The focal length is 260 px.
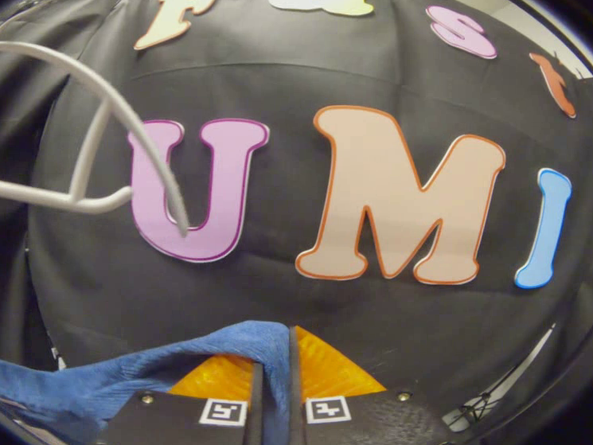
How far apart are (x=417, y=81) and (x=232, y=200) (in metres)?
0.405

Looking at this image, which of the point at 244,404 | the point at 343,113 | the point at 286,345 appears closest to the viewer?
the point at 244,404

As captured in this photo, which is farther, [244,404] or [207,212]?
[207,212]

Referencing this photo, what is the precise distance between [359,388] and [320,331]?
0.348m

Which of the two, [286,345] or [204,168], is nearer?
[286,345]

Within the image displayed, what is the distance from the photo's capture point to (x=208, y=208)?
15.30 inches

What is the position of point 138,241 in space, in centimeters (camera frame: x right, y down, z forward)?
(-27.8, 3.8, 38.8)

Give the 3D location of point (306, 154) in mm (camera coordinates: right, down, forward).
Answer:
(15, -113, 364)

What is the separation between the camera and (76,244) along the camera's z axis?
38.2cm

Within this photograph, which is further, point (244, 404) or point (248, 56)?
point (248, 56)

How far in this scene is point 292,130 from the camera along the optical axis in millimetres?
362

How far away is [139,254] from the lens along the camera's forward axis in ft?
1.275

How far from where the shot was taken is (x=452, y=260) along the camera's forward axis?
1.273ft

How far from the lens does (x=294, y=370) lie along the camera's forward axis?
0.286 feet

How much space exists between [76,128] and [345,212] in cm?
60.6

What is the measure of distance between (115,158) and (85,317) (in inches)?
16.26

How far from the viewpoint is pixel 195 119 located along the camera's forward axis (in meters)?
0.377

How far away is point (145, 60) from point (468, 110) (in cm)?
67.7

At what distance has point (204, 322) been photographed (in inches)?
15.55

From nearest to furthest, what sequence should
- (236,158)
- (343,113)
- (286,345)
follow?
(286,345) < (343,113) < (236,158)

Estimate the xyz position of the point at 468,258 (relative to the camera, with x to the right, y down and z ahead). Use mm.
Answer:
(317, 72, 386)

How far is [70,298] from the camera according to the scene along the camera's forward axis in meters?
0.387

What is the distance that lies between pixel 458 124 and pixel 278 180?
0.339 m
